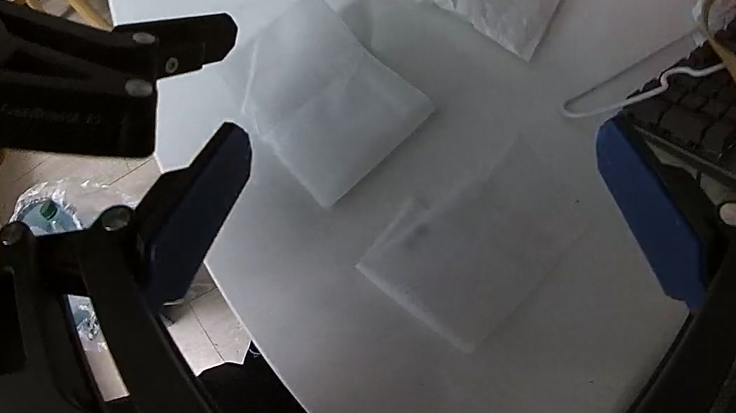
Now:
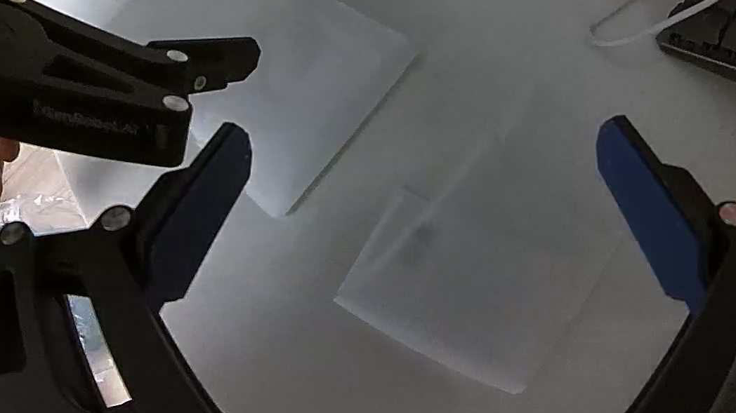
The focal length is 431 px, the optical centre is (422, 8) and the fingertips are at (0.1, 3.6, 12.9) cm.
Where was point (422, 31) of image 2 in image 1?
[441, 94]
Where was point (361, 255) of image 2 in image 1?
[379, 239]
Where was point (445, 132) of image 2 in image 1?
[447, 165]
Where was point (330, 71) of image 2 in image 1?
[371, 115]
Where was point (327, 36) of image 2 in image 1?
[372, 89]
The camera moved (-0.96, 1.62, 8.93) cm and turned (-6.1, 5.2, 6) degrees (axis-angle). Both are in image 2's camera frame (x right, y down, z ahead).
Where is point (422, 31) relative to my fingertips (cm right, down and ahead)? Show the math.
Same point in image 1: (441, 94)
Lens distortion: too large to triangulate
Estimated depth ≈ 21.7 cm
Right of the camera = (x - centre x) · depth / focal length = (422 - 422) · 21.7 / 431 = 0.0 cm
Down from the camera = (y - centre y) · depth / focal length = (31 - 8) · 21.7 / 431 = 1.2 cm
Offset = (right, down, depth) - fingertips = (0.0, 1.2, 21.7) - (0.1, 3.6, 12.9) = (-0.1, -2.4, 8.8) cm
Between the fingers? no
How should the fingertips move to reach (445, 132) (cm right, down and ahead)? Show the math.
Same point in image 1: (447, 165)
Lens distortion: too large to triangulate
Estimated depth ≈ 19.1 cm
Right of the camera = (x - centre x) · depth / focal length = (445 - 422) · 19.1 / 431 = 1.0 cm
Down from the camera = (y - centre y) · depth / focal length = (132 - 8) · 19.1 / 431 = 5.5 cm
Offset = (right, down, depth) - fingertips = (1.0, 5.5, 19.1) - (0.1, 3.6, 12.9) = (0.9, 1.9, 6.2) cm
Between the fingers? no
